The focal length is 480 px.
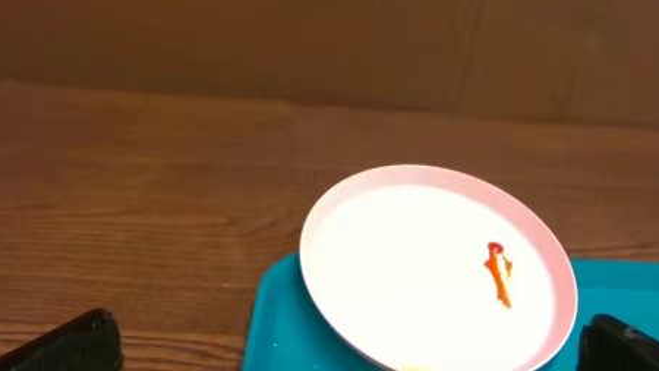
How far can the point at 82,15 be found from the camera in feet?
1.88

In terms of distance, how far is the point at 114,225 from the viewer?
15.02 inches

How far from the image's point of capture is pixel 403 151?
1.701ft

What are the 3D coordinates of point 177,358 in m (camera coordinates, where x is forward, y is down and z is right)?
(0.284, 0.100, -0.088)

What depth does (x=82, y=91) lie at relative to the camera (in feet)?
1.94

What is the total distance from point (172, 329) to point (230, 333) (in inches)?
1.43

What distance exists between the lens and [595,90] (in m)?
0.60

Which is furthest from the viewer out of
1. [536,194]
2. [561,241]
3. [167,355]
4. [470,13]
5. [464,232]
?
[470,13]

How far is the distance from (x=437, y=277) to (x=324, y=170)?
179 millimetres

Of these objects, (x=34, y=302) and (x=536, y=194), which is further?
(x=536, y=194)

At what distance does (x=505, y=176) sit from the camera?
48.7 centimetres

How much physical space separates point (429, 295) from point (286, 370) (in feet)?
0.35

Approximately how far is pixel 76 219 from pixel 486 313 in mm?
318

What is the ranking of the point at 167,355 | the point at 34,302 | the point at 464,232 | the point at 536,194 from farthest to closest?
1. the point at 536,194
2. the point at 464,232
3. the point at 34,302
4. the point at 167,355

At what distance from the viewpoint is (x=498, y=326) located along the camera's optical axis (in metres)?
0.30

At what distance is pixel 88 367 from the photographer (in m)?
0.09

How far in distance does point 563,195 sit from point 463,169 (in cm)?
10.1

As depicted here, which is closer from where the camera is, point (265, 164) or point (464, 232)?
point (464, 232)

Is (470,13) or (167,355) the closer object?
(167,355)

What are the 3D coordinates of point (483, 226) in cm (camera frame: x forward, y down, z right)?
(36.3, 3.2, 11.9)

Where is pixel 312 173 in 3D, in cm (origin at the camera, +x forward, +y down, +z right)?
(46.7, -1.2, -1.6)

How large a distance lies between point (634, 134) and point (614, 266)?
0.33 metres

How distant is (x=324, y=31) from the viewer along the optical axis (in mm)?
567
